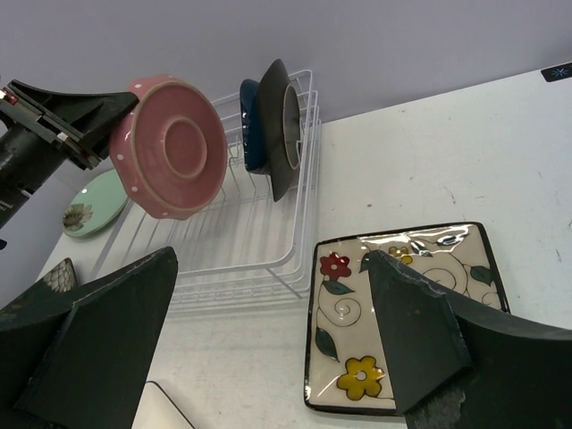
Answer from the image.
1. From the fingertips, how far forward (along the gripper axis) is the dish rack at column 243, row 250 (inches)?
~9.1 in.
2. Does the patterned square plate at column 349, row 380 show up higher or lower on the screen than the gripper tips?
Lower.
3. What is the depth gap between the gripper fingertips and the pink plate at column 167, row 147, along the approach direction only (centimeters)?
~26.5 cm.
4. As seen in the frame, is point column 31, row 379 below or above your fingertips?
Below.
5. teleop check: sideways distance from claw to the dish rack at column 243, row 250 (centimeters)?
6.3 cm to the left.
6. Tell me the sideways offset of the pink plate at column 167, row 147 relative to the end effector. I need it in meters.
0.145 m to the left.
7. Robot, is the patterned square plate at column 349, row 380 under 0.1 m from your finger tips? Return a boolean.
False
